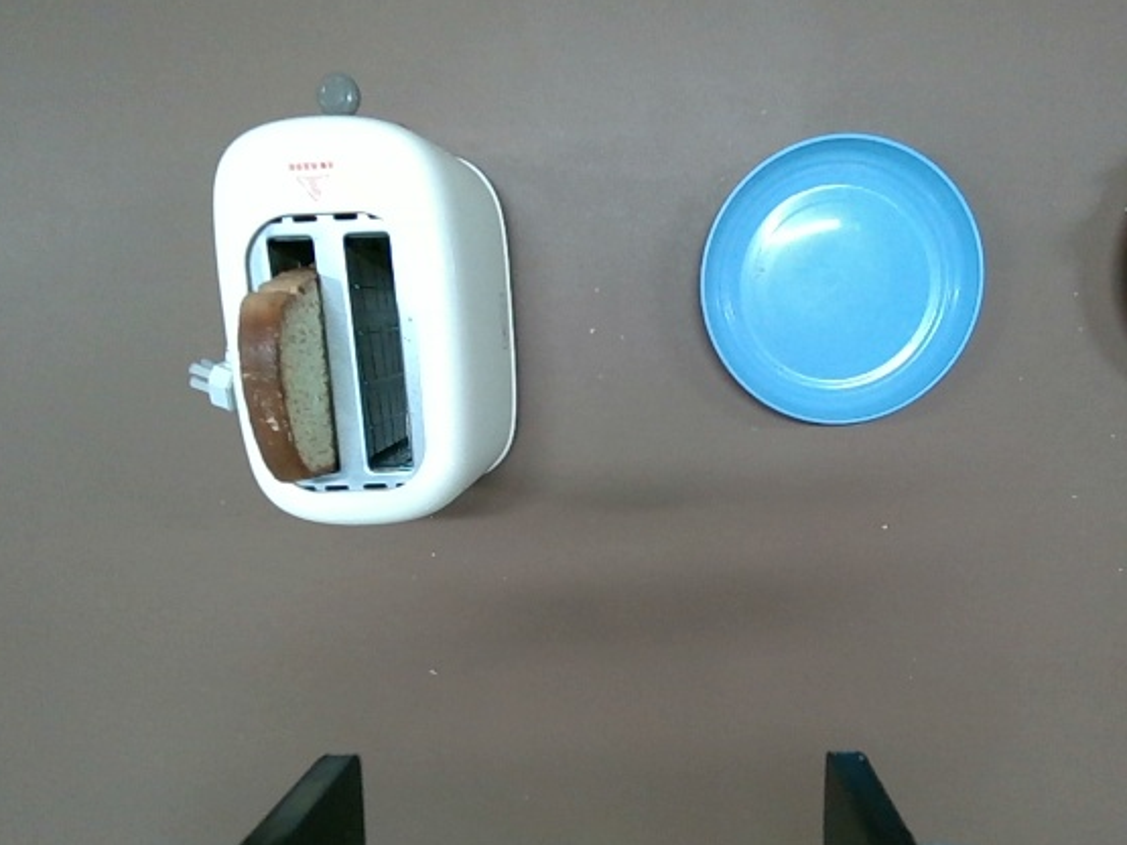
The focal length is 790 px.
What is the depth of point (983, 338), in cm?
57.7
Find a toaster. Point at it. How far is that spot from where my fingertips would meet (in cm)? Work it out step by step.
Where the fingertips would meet: pixel (596, 770), depth ≈ 16.4 cm
Toaster: pixel (348, 198), depth ≈ 40.7 cm
Ahead = object depth - fingertip depth = 40.7 - 16.4 = 24.3 cm
Right of the fingertips ≈ -14.4 cm
Down from the fingertips ≈ -20.5 cm
Distance = √(ahead² + right² + down²) = √(24.3² + (-14.4)² + (-20.5)²) = 34.9 cm
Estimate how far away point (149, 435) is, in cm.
60.0
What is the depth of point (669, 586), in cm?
62.1
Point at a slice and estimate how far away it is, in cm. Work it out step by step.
Location: (281, 319)
Opposite edges: (275, 279), (296, 479)
Apparent size = √((296 - 275)² + (479 - 279)²) = 201 px
Physical size ≈ 10.1 cm
Depth = focal length · physical size / apparent size = 790 · 10.1 / 201 = 39.7 cm
